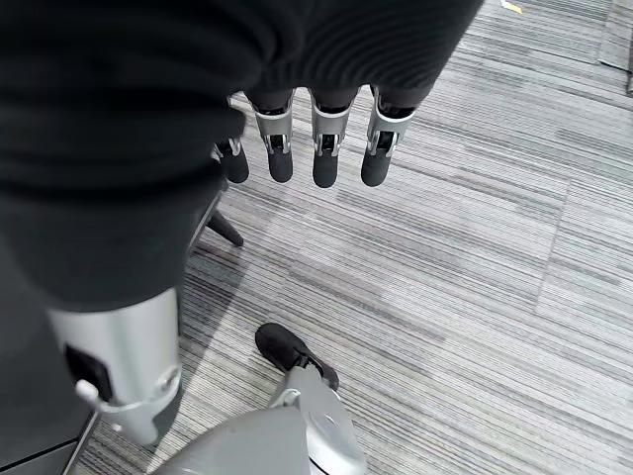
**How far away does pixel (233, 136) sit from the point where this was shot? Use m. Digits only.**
0.071

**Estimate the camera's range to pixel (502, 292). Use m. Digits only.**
0.579

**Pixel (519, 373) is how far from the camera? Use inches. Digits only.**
21.2

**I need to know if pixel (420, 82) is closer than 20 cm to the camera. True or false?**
True

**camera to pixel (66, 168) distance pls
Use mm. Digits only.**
48

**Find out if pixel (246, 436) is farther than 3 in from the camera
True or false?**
True

